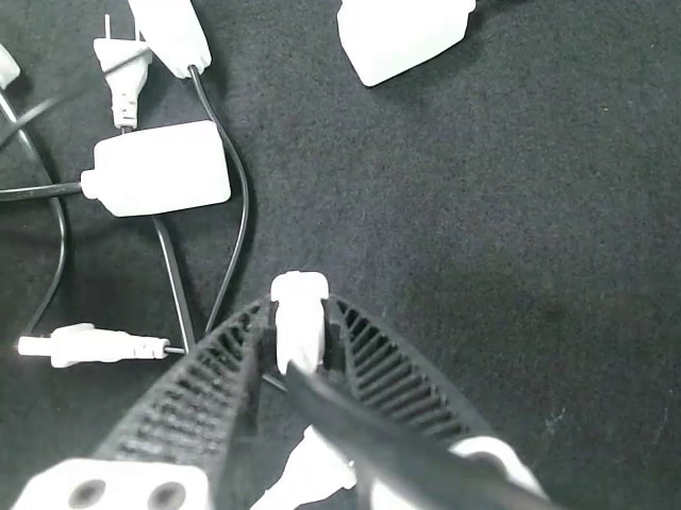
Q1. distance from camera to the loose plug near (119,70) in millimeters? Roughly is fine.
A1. 217 mm

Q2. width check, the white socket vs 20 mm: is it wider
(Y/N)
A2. Y

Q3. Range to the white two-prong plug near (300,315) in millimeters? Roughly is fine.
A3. 123 mm

